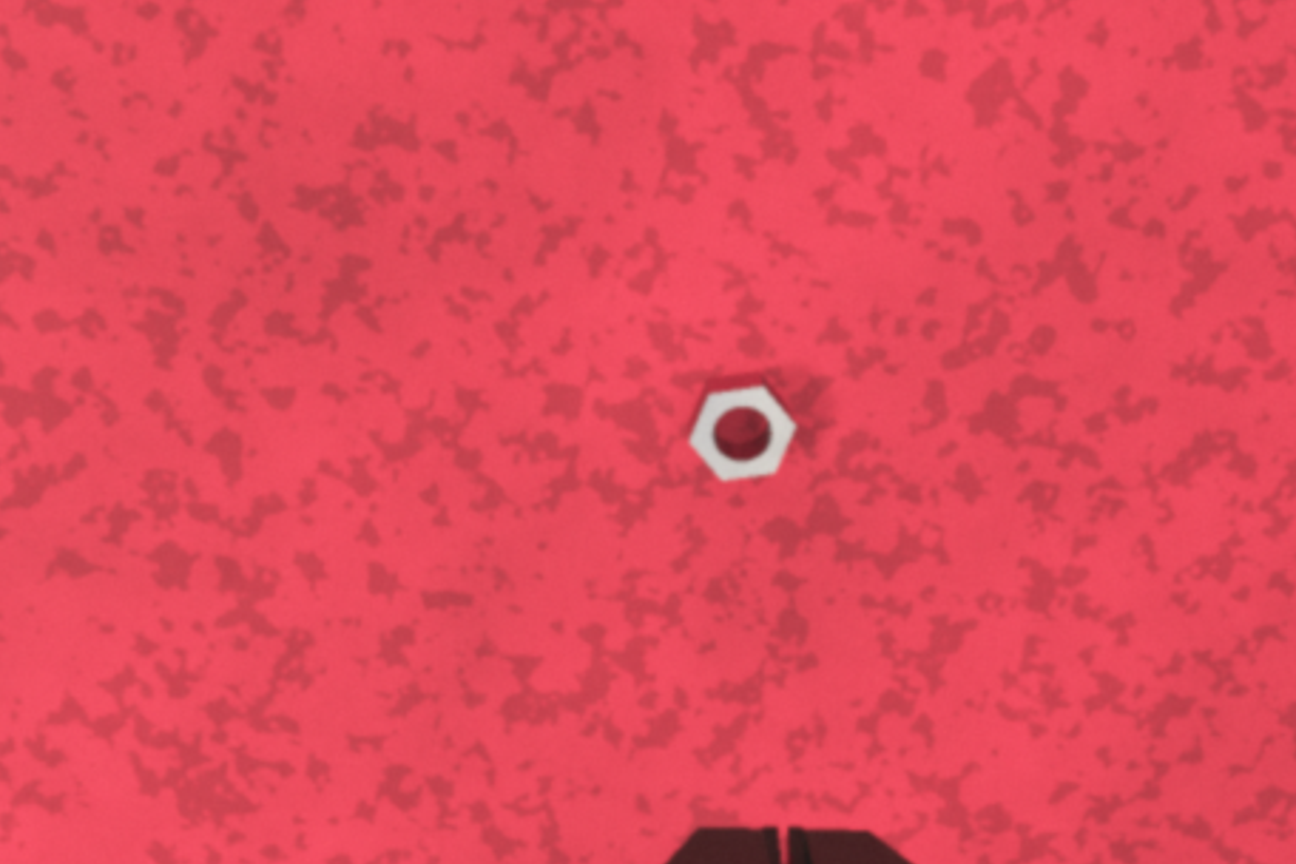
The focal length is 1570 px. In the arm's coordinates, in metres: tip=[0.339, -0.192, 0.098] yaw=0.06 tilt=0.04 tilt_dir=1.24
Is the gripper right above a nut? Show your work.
Nut: pixel (754, 450)
Spot straight below the gripper: (689, 243)
Offset right in the picture: about 0.013 m
Offset up in the picture: about -0.036 m
Picture right, in the arm's axes = (cos(yaw), sin(yaw)) = (cos(0.06), sin(0.06)) = (0.998, 0.060)
Picture up, in the arm's axes = (-sin(yaw), cos(yaw)) = (-0.060, 0.998)
Move = offset right * picture right + offset up * picture up = 0.013 * (0.998, 0.060) + (-0.036) * (-0.060, 0.998) = (0.015, -0.035) m
Target = tip + move = (0.339, -0.192) + (0.015, -0.035) = (0.354, -0.227) m
Distance to move = sqrt(0.015^2 + (-0.035)^2) = 0.038 m
Lined up (within 0.02 m)? 0.038 >= 0.02, so no
